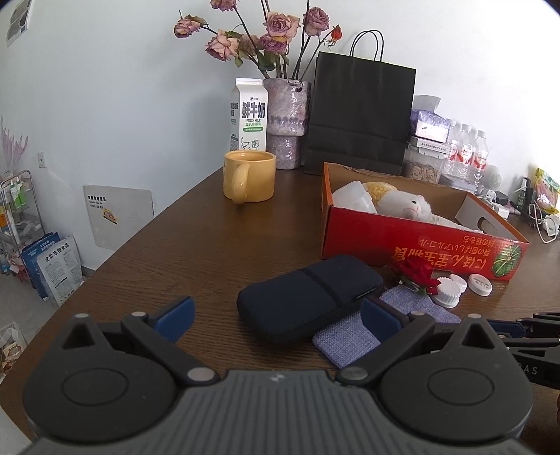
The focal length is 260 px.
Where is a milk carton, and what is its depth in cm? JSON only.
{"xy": [249, 97], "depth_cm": 54.3}
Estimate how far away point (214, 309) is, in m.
0.233
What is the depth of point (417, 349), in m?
0.073
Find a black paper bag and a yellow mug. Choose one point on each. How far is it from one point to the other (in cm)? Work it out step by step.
Black paper bag: at (362, 100), depth ≈ 56.0 cm
Yellow mug: at (249, 171), depth ≈ 42.6 cm
Gap across the image ≈ 34.0 cm
Depth gap = 56.0 - 42.6 = 13.4 cm
Total distance = √(gap across the image² + depth gap²) = √(34.0² + 13.4²) = 36.5 cm
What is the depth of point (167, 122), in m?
0.768
